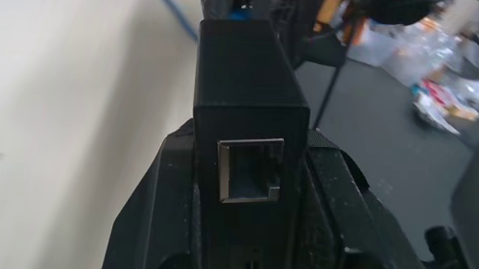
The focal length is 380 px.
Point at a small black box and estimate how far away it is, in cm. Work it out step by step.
Pixel: (247, 158)
Opposite edges: (196, 167), (299, 167)
Apparent size = 299 - 196 = 103 px
Real size ≈ 1.9 cm
Distance from the camera = focal length * real size / apparent size = 380 * 1.9 / 103 = 7.0 cm
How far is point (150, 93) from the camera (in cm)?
27.0
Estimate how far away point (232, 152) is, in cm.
7.0
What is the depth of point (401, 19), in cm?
32.3
